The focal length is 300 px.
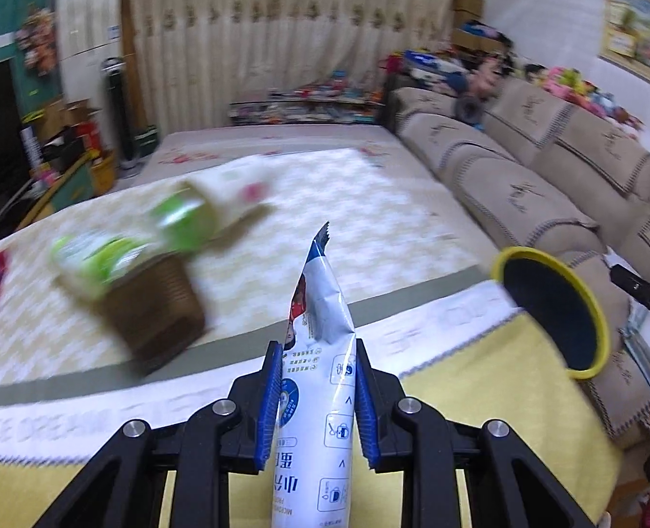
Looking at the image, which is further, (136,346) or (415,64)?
(415,64)

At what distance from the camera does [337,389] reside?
0.305ft

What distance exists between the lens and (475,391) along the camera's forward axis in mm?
185

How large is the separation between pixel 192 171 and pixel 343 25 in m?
1.90

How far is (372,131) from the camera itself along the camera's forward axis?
2188mm

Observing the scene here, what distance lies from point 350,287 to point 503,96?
224.9 centimetres

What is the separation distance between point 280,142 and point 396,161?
0.77 meters

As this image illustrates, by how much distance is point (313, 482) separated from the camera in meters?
0.07

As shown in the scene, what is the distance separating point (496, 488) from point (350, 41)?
9.654ft

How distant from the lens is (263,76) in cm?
228.3

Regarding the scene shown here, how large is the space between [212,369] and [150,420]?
5.8 cm

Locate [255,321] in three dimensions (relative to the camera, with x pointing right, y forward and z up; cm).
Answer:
(-5.2, 21.5, -4.3)

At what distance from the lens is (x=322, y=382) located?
0.10 m

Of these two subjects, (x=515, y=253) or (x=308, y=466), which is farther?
(x=515, y=253)

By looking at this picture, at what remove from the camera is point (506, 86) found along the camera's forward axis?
1.58 metres

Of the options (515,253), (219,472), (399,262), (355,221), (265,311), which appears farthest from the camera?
(515,253)

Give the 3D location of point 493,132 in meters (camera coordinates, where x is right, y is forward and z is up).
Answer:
(1.200, 1.710, 0.943)

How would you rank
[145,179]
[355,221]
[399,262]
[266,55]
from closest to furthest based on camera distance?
[399,262]
[355,221]
[145,179]
[266,55]

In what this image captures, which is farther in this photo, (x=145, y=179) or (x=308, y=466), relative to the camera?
(x=145, y=179)

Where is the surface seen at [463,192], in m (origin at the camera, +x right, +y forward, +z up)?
(0.707, 1.373, 0.372)

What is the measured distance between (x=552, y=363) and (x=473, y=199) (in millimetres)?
1274

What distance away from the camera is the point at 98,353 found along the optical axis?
17.3 centimetres

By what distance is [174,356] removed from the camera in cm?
18.4
